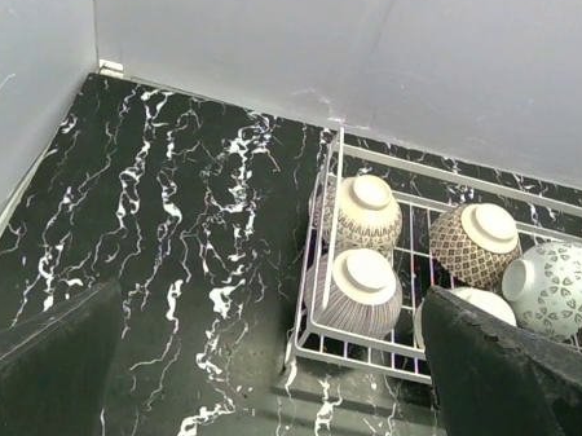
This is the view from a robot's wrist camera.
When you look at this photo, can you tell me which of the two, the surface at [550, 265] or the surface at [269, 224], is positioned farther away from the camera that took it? the surface at [269, 224]
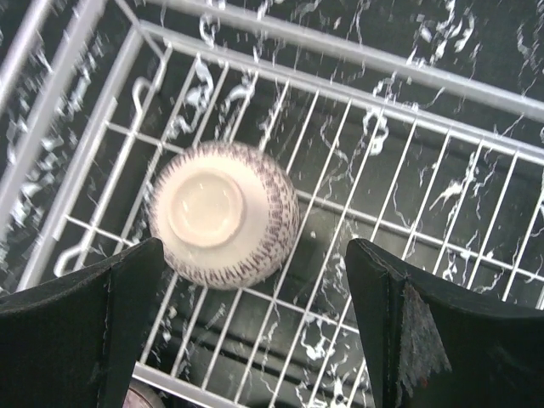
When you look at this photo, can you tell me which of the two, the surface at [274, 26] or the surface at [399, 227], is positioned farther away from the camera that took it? the surface at [399, 227]
